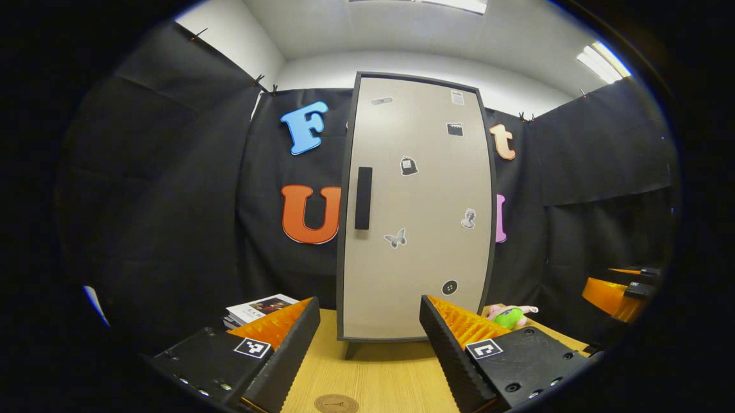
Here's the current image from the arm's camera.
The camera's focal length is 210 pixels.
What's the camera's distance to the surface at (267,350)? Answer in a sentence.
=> The depth of the surface at (267,350) is 2.5 inches.
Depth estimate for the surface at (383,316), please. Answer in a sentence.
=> The surface at (383,316) has a depth from the camera of 16.5 inches.
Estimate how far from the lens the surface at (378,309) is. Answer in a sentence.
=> Looking through the camera, the surface at (378,309) is about 16.5 inches away.
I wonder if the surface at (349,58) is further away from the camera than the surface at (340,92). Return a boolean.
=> true
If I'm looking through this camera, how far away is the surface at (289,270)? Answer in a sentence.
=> The distance from the camera to the surface at (289,270) comes out to 32.9 inches.
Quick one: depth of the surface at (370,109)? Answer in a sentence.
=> The camera sees the surface at (370,109) at a depth of 18.2 inches.
